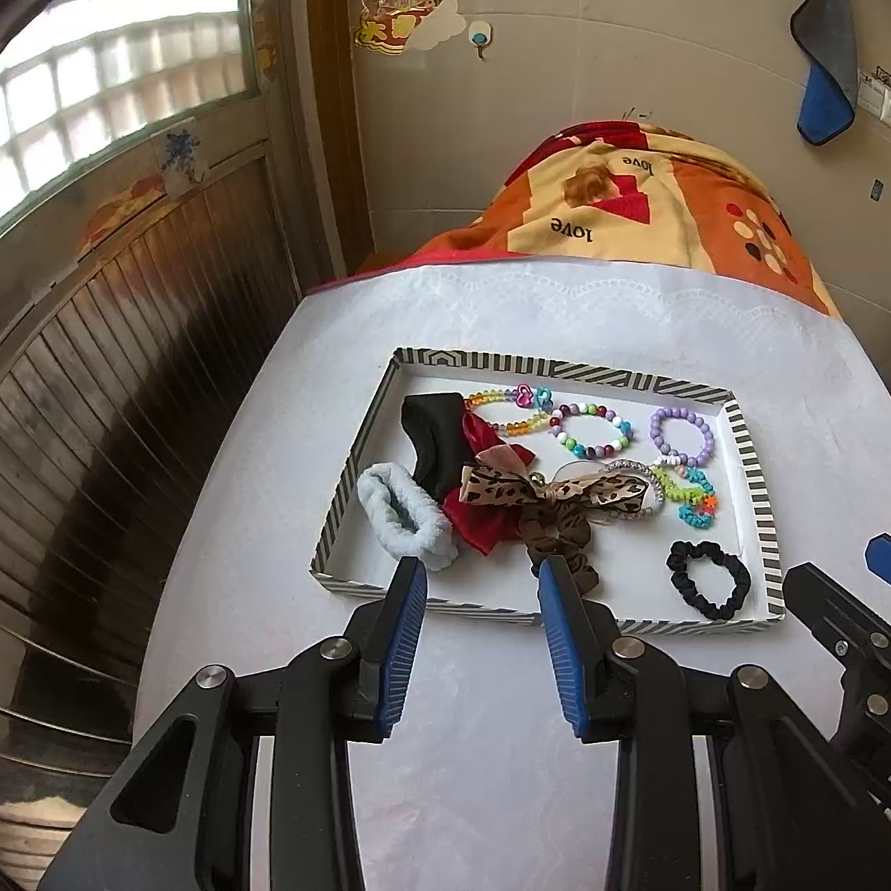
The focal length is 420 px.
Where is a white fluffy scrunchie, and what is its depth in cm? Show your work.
Position in the image: (409, 524)
Edges: (367, 469), (442, 568)
Size in the image = sqrt((442 - 367)^2 + (568 - 469)^2) = 124 px
Real size ≈ 8.7 cm
Distance from the camera = focal length * real size / size in the image = 420 * 8.7 / 124 = 29.5 cm
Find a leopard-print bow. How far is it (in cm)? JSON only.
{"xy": [558, 502], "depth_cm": 30.1}
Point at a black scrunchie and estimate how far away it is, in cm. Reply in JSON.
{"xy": [680, 552], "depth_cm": 28.2}
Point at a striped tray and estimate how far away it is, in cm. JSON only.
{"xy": [497, 369], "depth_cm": 38.8}
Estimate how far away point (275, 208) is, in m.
0.49
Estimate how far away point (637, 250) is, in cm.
43.8
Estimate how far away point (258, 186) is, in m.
0.43
